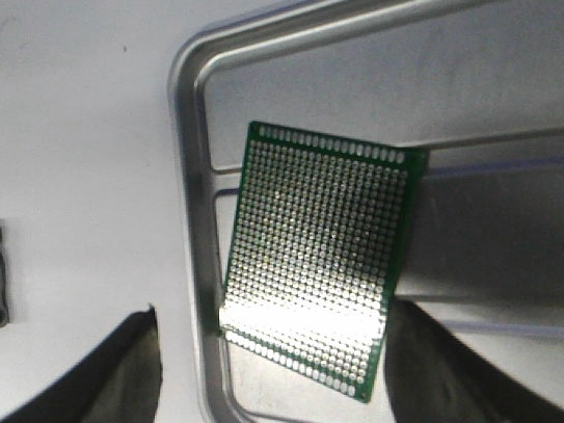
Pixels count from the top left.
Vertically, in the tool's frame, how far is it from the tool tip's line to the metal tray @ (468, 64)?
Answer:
5.7cm up
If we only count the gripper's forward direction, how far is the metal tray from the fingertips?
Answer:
4.6cm
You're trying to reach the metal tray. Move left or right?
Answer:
right
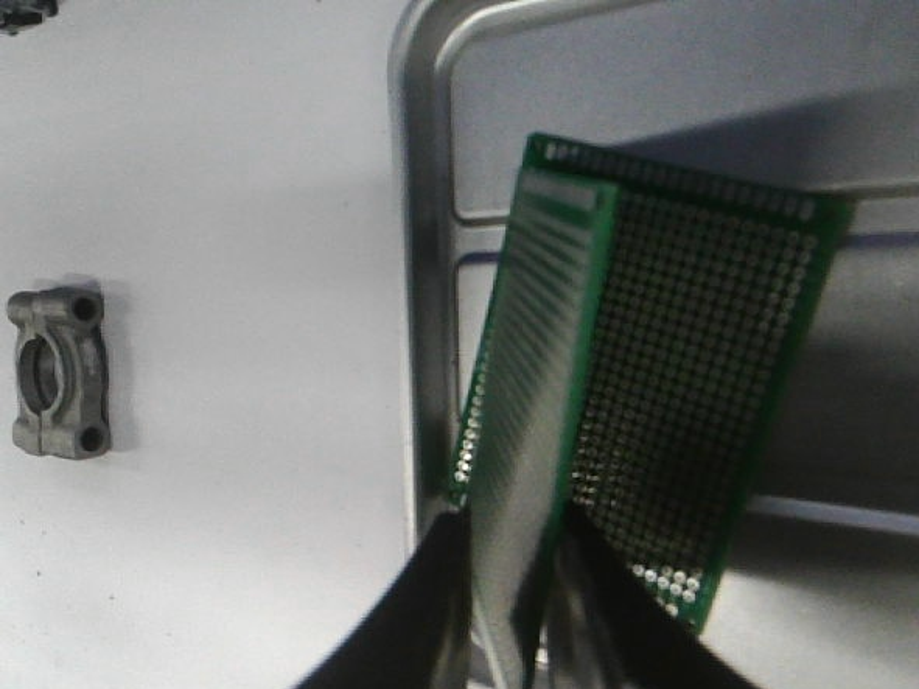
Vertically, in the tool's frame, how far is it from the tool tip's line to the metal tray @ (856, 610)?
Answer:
1.2cm down
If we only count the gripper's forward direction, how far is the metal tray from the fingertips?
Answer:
0.5cm
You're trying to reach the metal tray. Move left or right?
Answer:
right
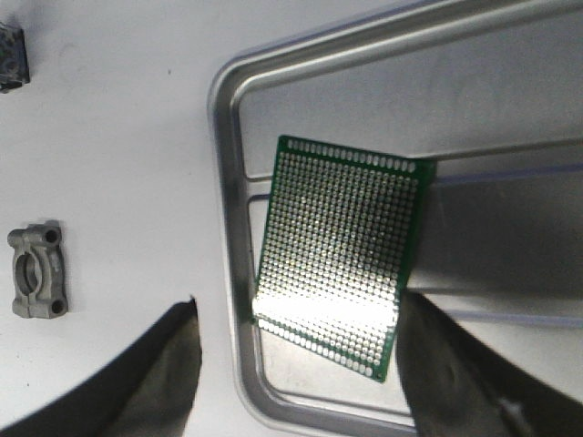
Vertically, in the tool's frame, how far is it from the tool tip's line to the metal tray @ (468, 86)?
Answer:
5.7cm up
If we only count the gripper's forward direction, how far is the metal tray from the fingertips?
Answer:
4.6cm
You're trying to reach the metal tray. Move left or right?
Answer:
right
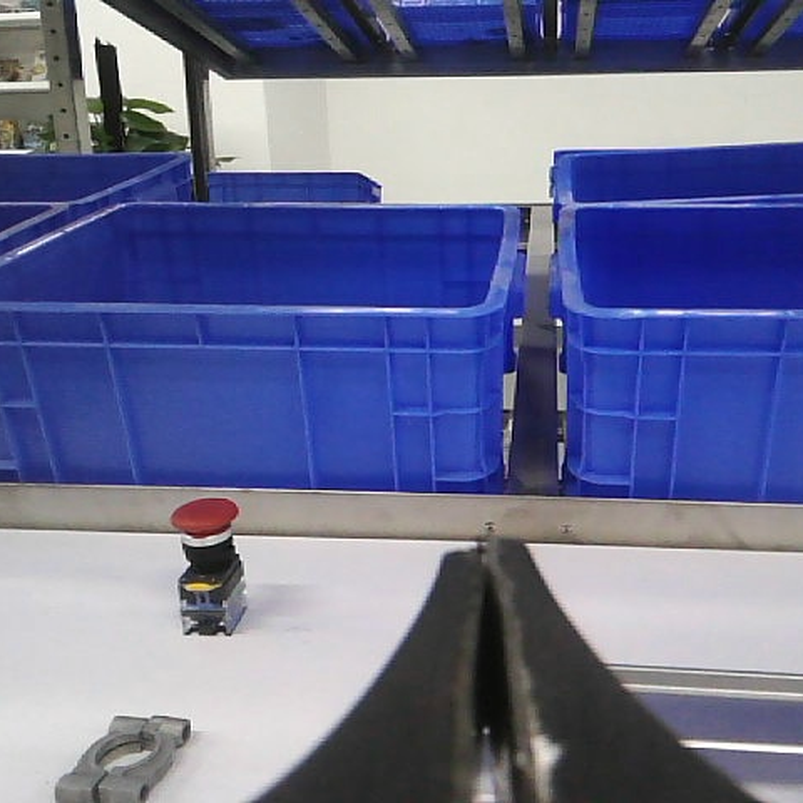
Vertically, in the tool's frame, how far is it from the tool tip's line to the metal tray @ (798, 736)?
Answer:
23.4cm down
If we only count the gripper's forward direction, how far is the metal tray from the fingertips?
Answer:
22.3cm
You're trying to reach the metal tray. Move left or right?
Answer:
right
